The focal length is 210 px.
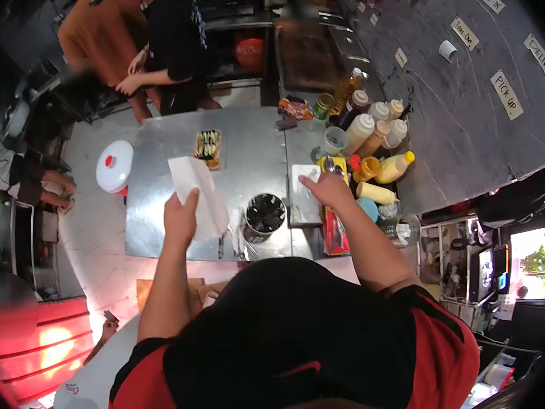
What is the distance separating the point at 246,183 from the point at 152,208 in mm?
385

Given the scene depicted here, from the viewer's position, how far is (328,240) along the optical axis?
66.8cm

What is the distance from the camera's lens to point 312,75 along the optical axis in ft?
2.69

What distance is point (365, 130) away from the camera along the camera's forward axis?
629mm

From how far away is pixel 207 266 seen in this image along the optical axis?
1346mm

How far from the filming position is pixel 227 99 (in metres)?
1.52

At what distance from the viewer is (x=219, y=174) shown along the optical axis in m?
0.79

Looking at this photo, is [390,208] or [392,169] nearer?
[392,169]

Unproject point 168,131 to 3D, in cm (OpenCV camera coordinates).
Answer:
(-42.6, -30.2, 75.0)

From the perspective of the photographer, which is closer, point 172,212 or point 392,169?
point 172,212

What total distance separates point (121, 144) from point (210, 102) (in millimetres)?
575

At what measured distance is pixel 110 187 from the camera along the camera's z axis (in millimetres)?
739

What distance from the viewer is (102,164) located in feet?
2.25

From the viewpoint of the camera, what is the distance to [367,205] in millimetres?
675

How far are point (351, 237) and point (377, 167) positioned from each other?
390mm

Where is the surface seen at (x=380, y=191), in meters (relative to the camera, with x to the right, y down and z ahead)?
(0.416, -0.050, 0.728)

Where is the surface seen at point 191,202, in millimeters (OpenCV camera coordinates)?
(-178, -5, 436)

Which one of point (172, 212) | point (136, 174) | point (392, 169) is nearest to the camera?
point (172, 212)

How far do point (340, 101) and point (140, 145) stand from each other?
2.785ft

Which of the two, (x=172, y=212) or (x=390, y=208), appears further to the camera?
(x=390, y=208)

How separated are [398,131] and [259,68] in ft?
3.93

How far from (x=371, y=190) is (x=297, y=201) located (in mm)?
306

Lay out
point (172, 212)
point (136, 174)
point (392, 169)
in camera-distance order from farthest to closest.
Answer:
1. point (136, 174)
2. point (392, 169)
3. point (172, 212)
